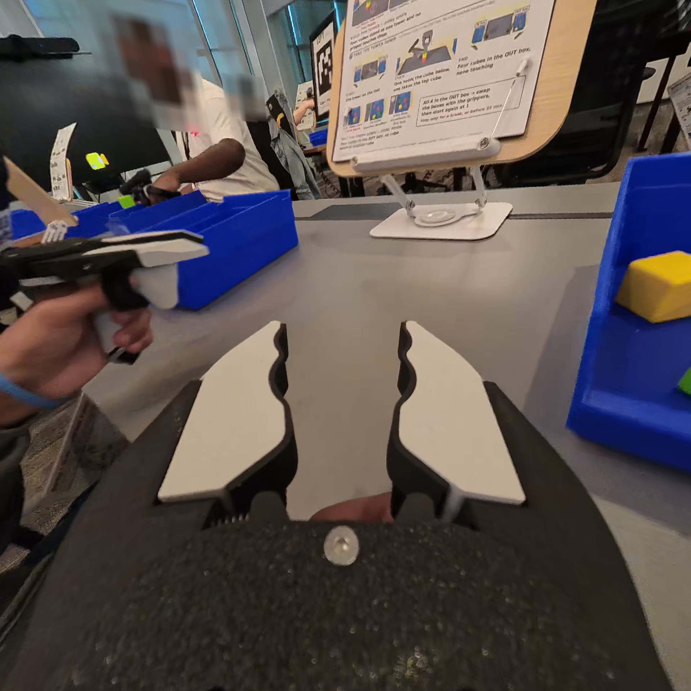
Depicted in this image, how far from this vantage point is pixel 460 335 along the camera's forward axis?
292 mm

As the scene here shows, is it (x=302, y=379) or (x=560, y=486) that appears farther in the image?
(x=302, y=379)

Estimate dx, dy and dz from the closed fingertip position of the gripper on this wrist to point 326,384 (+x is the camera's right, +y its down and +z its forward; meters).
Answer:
(-0.018, 0.047, 0.134)

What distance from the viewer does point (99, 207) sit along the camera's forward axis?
1.388m

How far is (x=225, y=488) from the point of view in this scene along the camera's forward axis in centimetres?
6.1

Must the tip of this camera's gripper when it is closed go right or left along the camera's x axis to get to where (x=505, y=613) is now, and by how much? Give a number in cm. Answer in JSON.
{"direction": "right", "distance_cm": 2.4}

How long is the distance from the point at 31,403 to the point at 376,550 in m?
0.343

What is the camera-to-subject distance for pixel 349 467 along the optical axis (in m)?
0.208

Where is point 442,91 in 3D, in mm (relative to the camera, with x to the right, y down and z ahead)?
(128, -336, 383)

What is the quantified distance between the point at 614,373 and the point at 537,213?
37.7cm

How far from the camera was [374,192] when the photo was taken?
3.722 meters

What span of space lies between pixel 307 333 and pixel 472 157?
31.0 cm

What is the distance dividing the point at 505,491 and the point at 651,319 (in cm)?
29.2

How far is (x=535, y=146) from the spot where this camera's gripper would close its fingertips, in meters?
0.373

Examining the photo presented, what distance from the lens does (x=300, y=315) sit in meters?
0.388

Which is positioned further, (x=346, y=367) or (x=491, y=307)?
(x=491, y=307)

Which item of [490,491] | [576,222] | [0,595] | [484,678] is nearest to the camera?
[484,678]

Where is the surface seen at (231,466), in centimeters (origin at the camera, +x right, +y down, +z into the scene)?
(-2.6, 2.7, 6.5)

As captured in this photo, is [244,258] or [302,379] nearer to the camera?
[302,379]

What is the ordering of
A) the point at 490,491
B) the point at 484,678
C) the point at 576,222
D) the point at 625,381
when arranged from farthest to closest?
the point at 576,222 → the point at 625,381 → the point at 490,491 → the point at 484,678

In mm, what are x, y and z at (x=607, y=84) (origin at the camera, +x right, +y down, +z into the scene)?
(1130, -1124, 1250)

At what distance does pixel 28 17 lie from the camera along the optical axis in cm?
308.1

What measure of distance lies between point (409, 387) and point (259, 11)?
24.702 feet

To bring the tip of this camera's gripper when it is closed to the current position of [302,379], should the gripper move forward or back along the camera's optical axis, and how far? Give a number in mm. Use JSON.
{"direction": "forward", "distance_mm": 146}

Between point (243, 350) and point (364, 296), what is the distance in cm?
30.4

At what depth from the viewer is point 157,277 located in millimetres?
261

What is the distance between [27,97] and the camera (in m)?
2.628
